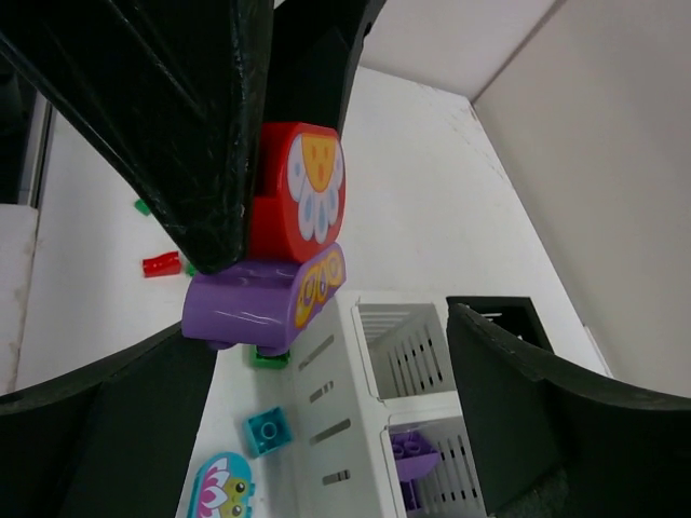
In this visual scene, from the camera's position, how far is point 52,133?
0.44 m

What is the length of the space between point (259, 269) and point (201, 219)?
0.072 ft

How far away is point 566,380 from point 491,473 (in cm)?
4.1

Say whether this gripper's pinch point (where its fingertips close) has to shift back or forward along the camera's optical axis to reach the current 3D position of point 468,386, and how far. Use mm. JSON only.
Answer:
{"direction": "back", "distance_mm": 24}

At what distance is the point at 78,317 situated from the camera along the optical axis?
1.175 feet

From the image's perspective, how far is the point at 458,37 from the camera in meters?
0.78

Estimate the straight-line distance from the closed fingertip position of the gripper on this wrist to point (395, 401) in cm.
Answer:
16.9

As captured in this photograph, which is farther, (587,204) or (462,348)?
(587,204)

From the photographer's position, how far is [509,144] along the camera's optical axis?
825 mm

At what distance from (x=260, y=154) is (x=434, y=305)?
28.2 centimetres

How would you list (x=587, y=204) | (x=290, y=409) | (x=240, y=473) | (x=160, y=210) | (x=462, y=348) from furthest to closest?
(x=587, y=204)
(x=290, y=409)
(x=240, y=473)
(x=462, y=348)
(x=160, y=210)

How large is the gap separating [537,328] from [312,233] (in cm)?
34.3

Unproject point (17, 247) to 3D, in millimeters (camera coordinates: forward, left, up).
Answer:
(364, 285, 12)

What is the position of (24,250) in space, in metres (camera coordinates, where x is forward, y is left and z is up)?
(0.366, 0.280, 0.010)

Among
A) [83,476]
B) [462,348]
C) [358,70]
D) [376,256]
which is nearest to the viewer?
[83,476]

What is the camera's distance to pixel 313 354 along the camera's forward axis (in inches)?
13.96

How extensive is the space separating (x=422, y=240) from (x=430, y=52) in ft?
1.36

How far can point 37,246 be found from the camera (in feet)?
1.22

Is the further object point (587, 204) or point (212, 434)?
point (587, 204)

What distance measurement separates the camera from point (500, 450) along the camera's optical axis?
100 mm

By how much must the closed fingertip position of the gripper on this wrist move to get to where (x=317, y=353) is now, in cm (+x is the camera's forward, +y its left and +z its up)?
(19.6, 1.9, -5.5)

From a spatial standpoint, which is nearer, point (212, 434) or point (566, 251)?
point (212, 434)

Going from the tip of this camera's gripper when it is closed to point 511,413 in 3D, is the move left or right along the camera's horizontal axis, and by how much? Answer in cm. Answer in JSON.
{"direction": "right", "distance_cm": 4.1}

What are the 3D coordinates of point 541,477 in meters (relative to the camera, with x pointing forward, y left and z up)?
(0.078, -0.036, -0.040)

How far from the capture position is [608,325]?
0.65 metres

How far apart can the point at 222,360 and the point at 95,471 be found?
325mm

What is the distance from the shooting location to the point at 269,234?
4.20 inches
